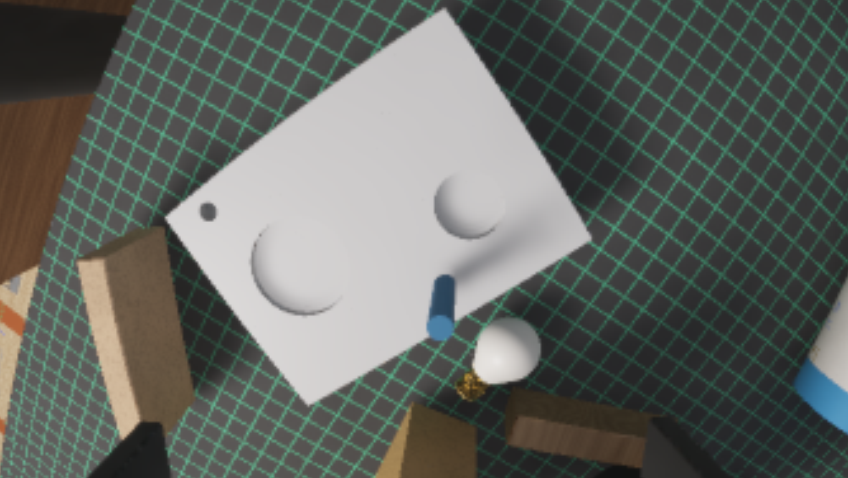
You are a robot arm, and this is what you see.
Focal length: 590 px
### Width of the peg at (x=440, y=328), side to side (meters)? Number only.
0.008

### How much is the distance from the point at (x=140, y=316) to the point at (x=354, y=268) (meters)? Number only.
0.096

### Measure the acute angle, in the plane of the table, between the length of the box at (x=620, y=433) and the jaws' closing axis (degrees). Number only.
12

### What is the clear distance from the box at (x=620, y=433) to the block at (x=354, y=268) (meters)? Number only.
0.052

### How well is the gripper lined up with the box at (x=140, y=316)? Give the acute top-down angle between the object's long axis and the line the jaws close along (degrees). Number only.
88

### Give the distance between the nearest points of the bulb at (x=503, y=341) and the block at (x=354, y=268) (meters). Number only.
0.016

